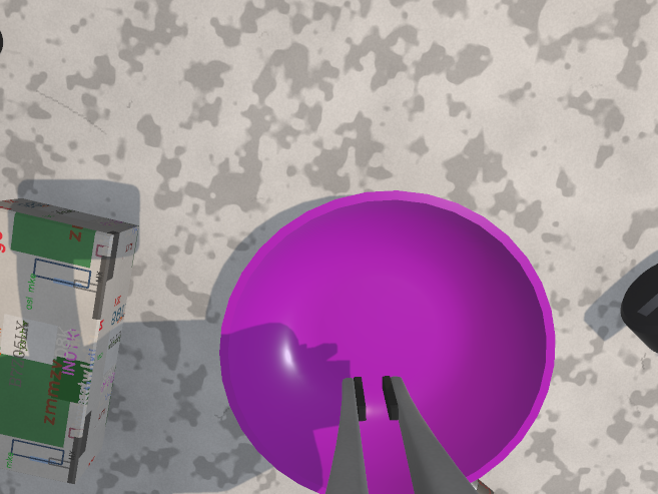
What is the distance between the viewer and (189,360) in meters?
0.189

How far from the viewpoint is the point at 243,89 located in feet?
0.558

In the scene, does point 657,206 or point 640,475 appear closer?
point 657,206

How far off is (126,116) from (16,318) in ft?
0.267

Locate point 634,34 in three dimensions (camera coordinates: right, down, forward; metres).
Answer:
(0.108, -0.075, 0.169)

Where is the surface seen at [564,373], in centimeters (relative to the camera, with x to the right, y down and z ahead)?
(9.6, 5.1, 19.2)

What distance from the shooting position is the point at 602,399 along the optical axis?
19.4 cm

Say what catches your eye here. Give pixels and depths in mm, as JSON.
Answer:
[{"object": "bowl", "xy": [391, 318], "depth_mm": 183}, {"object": "box", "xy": [42, 337], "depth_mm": 162}]

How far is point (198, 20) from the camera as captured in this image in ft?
0.543

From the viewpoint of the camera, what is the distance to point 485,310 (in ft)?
0.576

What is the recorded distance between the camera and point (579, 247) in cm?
18.2

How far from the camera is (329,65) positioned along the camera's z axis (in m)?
0.169

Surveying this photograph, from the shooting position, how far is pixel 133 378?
190 millimetres

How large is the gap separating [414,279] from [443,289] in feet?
0.039

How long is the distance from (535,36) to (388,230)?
8.6cm

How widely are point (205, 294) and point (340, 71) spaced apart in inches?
3.89

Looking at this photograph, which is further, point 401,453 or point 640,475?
point 640,475
